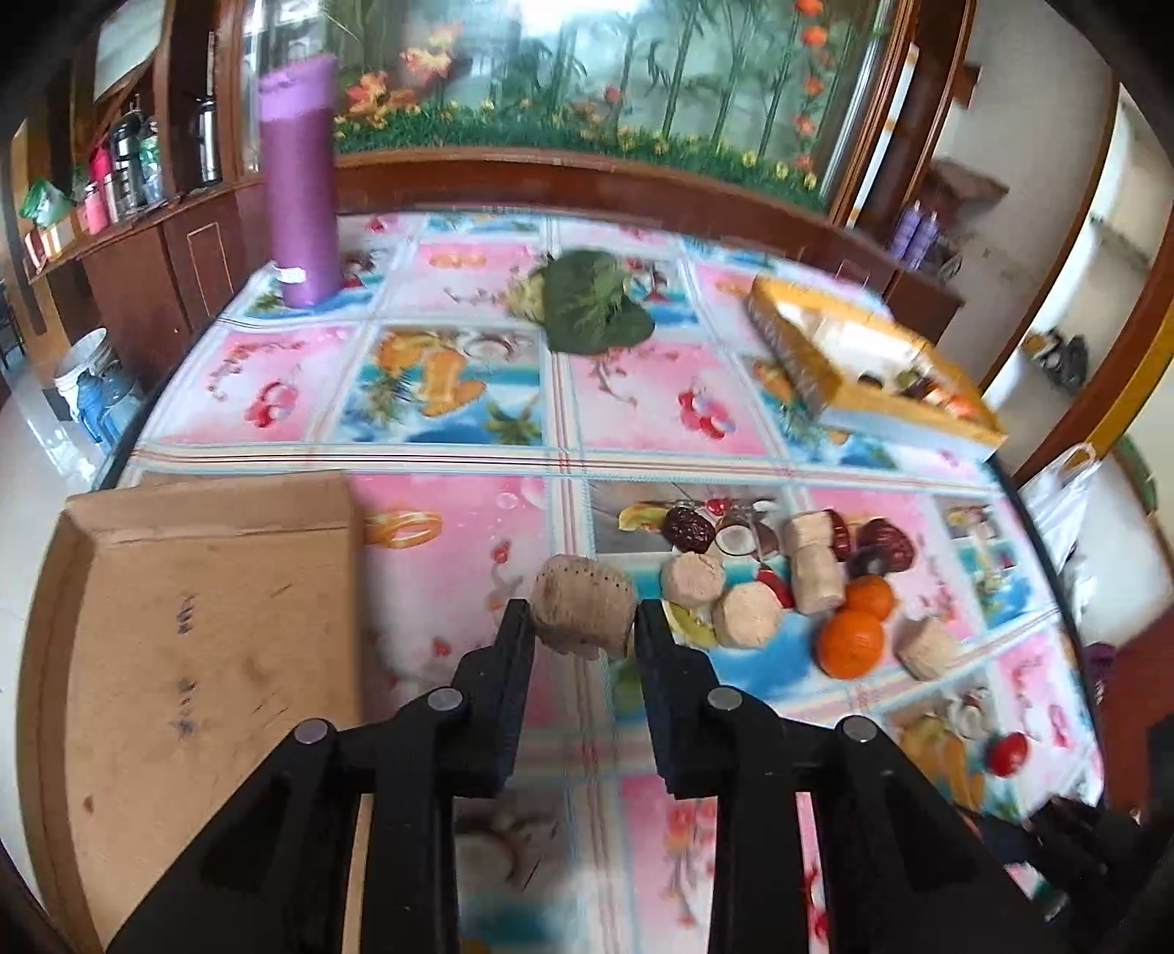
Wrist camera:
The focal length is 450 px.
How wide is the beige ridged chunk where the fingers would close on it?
29 millimeters

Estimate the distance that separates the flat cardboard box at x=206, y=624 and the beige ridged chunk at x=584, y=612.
184 millimeters

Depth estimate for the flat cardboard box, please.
149 millimeters

